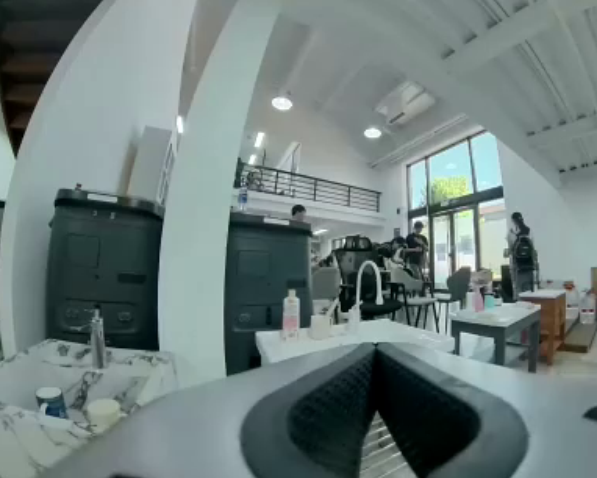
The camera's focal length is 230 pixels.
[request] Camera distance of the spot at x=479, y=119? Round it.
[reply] 1.8m
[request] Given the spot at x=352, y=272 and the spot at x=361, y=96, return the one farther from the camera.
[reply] The spot at x=361, y=96
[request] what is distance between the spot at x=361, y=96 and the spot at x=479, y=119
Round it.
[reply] 4.5m
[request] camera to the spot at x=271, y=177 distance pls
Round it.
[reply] 6.3m
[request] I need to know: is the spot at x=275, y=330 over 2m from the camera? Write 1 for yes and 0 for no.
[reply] 0
